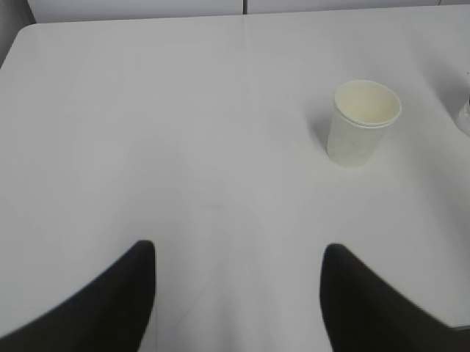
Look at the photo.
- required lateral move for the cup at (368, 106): right
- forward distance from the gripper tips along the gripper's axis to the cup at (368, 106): 0.318 metres
